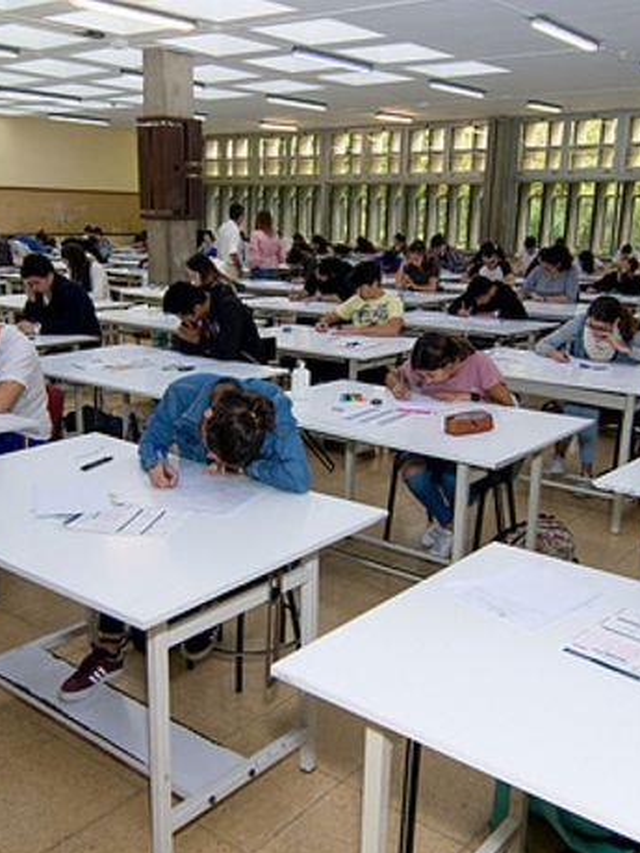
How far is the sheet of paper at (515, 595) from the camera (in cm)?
206.6
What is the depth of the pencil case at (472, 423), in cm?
369.8
